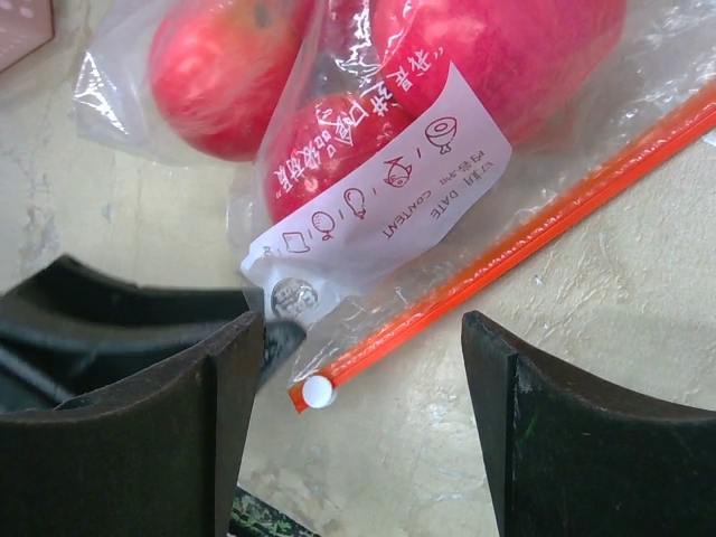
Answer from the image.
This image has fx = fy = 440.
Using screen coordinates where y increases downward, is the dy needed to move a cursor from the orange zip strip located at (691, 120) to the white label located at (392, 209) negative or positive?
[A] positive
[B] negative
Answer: A
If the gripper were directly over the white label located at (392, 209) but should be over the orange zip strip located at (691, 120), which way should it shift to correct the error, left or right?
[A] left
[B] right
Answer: B
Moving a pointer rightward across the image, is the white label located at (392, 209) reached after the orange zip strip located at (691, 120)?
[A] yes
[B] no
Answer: B
